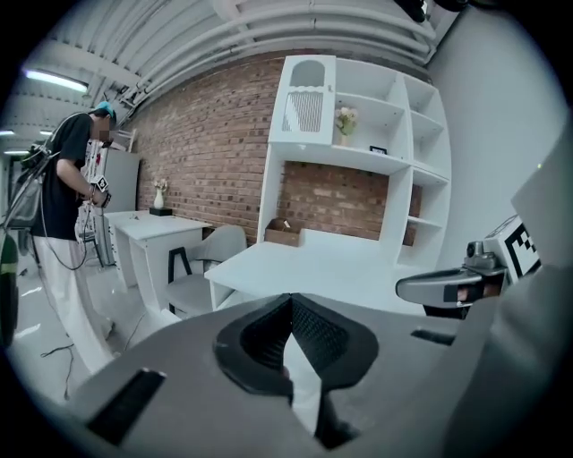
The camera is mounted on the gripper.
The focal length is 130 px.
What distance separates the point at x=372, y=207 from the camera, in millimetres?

about 831 mm

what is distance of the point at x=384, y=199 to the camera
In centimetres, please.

about 80.5 cm

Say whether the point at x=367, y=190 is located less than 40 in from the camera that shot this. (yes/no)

yes

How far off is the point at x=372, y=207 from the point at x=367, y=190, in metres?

about 0.127 m

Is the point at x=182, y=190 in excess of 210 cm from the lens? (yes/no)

no

